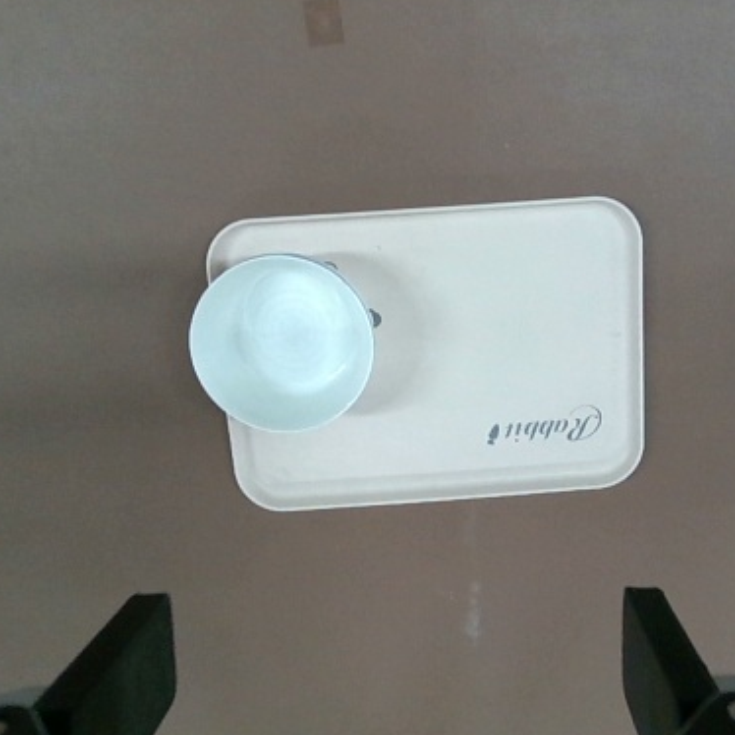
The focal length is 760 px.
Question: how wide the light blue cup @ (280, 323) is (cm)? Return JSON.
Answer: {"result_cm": 11.8}

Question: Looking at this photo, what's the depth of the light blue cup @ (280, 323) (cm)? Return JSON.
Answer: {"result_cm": 53.0}

